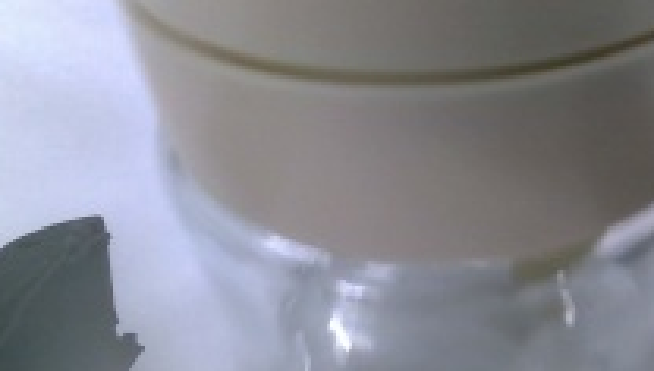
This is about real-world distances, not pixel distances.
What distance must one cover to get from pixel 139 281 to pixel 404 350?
69 millimetres

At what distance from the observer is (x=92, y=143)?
21.5 centimetres

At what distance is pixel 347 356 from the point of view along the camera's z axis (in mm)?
148

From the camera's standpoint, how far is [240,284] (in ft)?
0.548

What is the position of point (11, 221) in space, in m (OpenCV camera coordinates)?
(-0.089, 0.010, 0.196)

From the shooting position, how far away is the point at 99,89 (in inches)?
9.33

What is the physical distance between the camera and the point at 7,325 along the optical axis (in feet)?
0.201

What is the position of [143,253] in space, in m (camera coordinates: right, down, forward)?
(-0.047, 0.018, 0.179)

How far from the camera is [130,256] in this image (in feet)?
0.588

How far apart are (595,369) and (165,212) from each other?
4.56 inches

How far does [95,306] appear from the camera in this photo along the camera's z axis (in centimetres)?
7.8

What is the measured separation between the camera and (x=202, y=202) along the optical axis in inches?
7.45

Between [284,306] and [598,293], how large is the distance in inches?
2.81

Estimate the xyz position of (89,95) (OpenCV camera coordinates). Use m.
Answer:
(-0.080, -0.030, 0.235)

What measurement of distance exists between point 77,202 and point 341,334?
9.1 centimetres

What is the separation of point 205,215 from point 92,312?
0.108 m

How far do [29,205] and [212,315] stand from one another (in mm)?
73

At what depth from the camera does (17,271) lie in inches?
2.70
